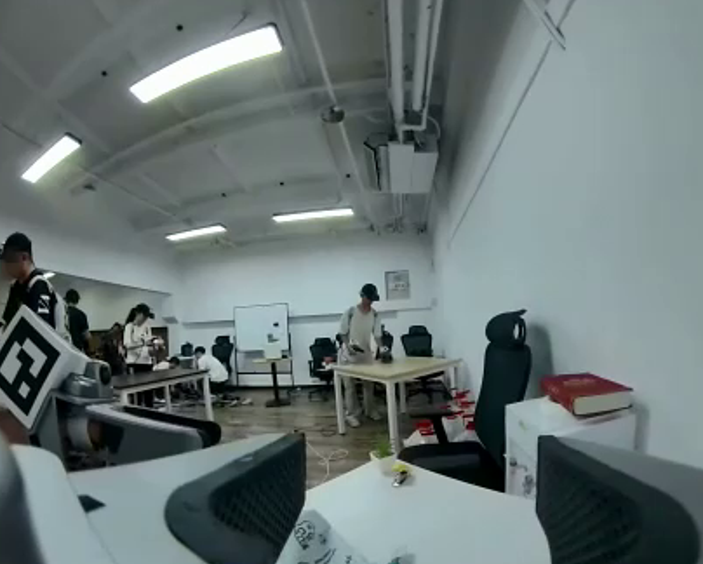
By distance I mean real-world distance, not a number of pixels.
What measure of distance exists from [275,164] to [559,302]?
397.2 cm

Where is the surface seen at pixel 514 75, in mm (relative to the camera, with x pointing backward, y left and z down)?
(-1011, -760, -1102)

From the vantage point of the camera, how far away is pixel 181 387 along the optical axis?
16.202ft

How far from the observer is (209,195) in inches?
178.73

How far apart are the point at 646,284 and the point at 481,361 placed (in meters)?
1.72

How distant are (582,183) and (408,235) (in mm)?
4652

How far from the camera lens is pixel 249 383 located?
529.0cm

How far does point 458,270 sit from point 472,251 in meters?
0.61

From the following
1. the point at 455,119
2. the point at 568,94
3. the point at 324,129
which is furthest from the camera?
the point at 324,129

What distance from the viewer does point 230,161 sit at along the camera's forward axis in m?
3.65

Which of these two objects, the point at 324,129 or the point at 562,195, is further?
the point at 324,129

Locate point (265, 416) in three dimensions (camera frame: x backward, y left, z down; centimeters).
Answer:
(-349.7, 129.6, 187.3)

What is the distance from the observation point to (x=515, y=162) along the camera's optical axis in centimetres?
115.6

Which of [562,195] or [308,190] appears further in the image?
[308,190]

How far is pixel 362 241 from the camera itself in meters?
5.37

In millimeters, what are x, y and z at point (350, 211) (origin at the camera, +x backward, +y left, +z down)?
(-3938, 31, -1052)

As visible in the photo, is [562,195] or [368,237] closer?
[562,195]

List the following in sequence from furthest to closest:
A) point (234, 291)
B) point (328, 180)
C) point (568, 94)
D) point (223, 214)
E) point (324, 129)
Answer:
point (234, 291) > point (223, 214) > point (328, 180) > point (324, 129) > point (568, 94)

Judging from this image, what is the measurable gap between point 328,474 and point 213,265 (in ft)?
17.37

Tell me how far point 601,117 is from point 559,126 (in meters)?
0.25

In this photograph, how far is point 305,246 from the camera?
18.192 feet

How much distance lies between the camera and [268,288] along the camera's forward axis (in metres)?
5.55

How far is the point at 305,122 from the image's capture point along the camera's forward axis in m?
3.01
